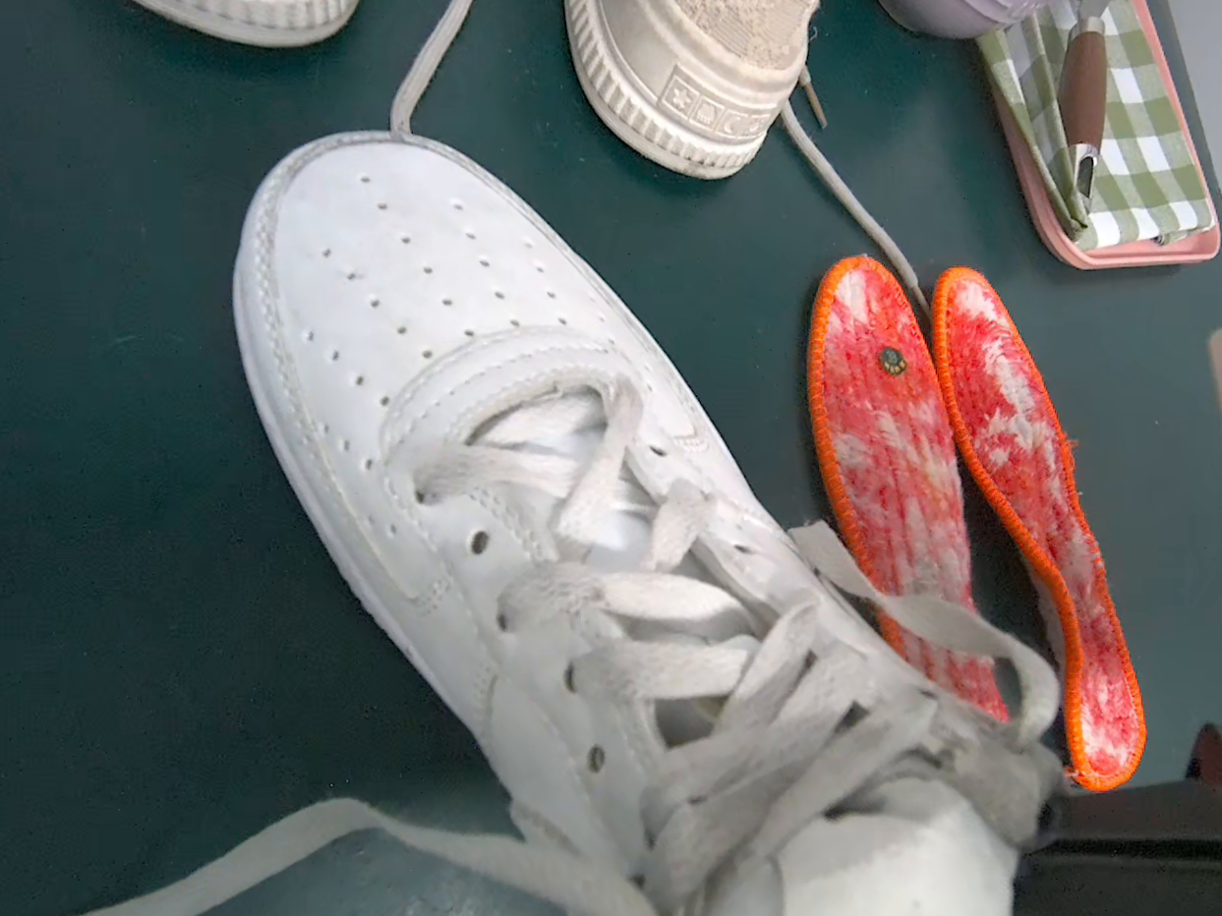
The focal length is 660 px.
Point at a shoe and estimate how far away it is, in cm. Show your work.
Location: (688, 50)
Edges: (580, 79), (797, 79)
Size in pixels = 797 - 580 = 217 px
Real size: about 7.0 cm
Distance = focal length * real size / size in pixels = 660 * 7.0 / 217 = 21.3 cm
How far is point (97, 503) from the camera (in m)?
0.145
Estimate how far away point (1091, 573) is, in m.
0.297
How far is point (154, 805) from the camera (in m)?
0.141
